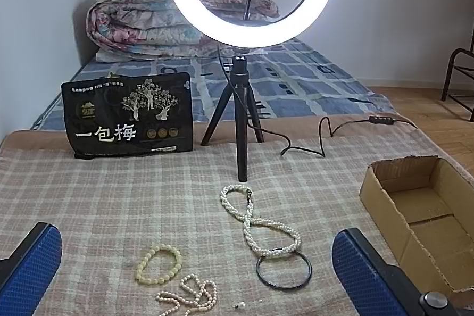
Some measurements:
Is the black snack bag at x=114, y=117 wider than 30 centimetres in width? (yes/no)
no

For the black snack bag at x=114, y=117 to end up horizontally centred in the image, which way sideways does it need to move?
right

